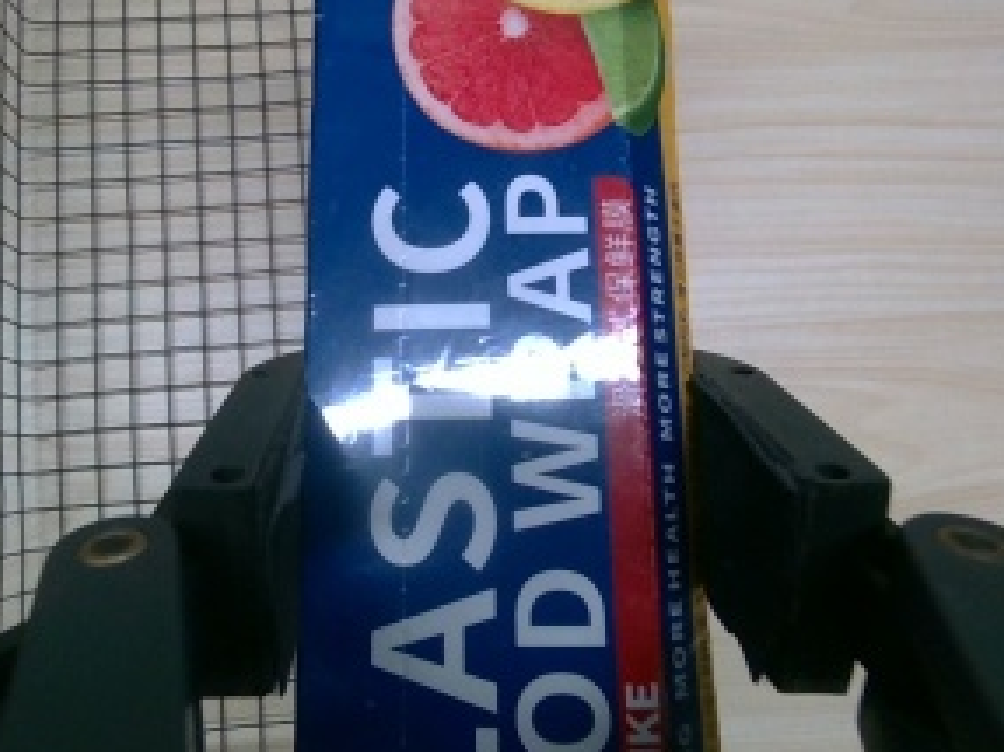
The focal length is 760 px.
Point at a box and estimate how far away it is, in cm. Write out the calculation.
Pixel: (502, 648)
Opposite edges: (309, 360), (683, 360)
Size in pixels = 683 − 309 = 374 px
Physical size ≈ 4.4 cm
Depth = focal length × physical size / size in pixels = 760 × 4.4 / 374 = 8.9 cm
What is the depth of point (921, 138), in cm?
30.2
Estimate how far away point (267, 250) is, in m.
0.283
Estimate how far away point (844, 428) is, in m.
0.283
